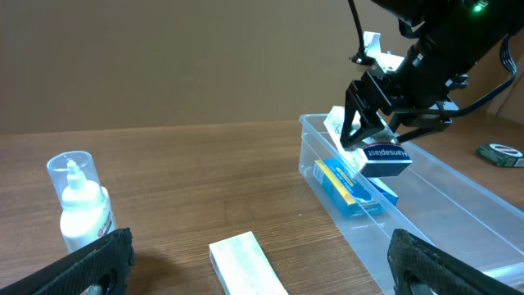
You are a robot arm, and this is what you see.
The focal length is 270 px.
### The container at 448,210 is on the left or the right of the end effector?
Right.

### How far forward, along the gripper's axis, is the container at 448,210 from the tips of the jaws?
Roughly 188 millimetres.

### The white bottle, left or right of the fingertips, and how much?
Left 137 millimetres.

### Along the approach direction, how far must the gripper still advance to reach the white bottle?
Roughly 90 millimetres.

